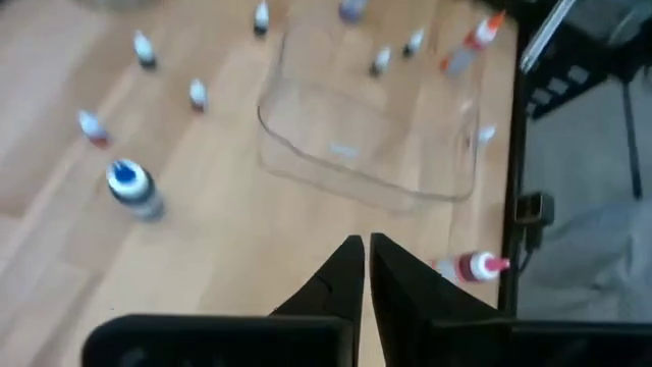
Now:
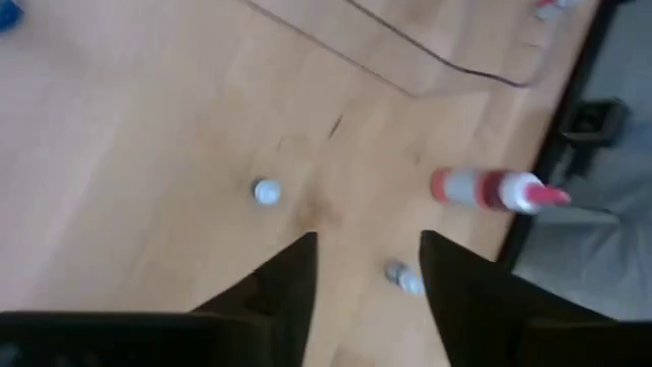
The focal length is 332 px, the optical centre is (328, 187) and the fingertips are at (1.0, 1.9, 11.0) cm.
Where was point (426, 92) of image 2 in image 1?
[409, 208]
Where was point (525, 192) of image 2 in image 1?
[484, 265]
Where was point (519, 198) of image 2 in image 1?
[482, 270]
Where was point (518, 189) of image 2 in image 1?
[480, 264]
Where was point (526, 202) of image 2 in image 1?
[486, 272]
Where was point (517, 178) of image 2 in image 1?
[478, 257]
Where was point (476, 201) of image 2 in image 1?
[458, 277]
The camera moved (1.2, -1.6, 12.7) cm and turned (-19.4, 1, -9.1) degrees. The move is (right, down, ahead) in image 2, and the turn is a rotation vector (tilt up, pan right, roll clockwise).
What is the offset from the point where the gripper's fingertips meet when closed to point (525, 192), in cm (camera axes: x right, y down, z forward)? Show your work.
Match in image 1: (484, 265)
Lens distortion: small
With the camera's turn undone = (484, 265) rotated by (19.4, -1, 9.1) degrees = (467, 174)
Parallax in x = 467 - 525 = -58 px
Pixels from centre = 467 - 328 = 139 px
Depth = (focal length * move right - pixels from centre * move ahead) / parallax = (332 * 1.2 - 139 * 12.7) / (-58) = (398.4 - 1765.3) / (-58) = -1366.9 / (-58) = 23.6 cm
Right of the camera = (x - centre x) * depth / focal length = (525 - 328) * 23.6 / 332 = 14.0 cm
Down from the camera = (y - centre y) * depth / focal length = (192 - 187) * 23.6 / 332 = 0.4 cm
From the fingertips = (right, down, depth) - fingertips = (14.0, 0.4, 23.6) - (1.0, 1.9, 11.0) = (13.0, -1.5, 12.6) cm
Is that point where the fingertips would close? no
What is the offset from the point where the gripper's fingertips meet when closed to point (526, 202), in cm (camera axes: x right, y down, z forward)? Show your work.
Match in image 1: (486, 272)
Lens distortion: small
With the camera's turn undone = (486, 272) rotated by (19.4, -1, 9.1) degrees = (467, 180)
Parallax in x = 467 - 526 = -59 px
Pixels from centre = 467 - 328 = 139 px
Depth = (focal length * move right - pixels from centre * move ahead) / parallax = (332 * 1.2 - 139 * 12.7) / (-59) = (398.4 - 1765.3) / (-59) = -1366.9 / (-59) = 23.2 cm
Right of the camera ~ 14.0 cm
Down from the camera ~ 1.0 cm
From the fingertips = (right, down, depth) - fingertips = (14.0, 1.0, 23.2) - (1.0, 1.9, 11.0) = (13.0, -0.9, 12.2) cm
Is that point where the fingertips would close? no
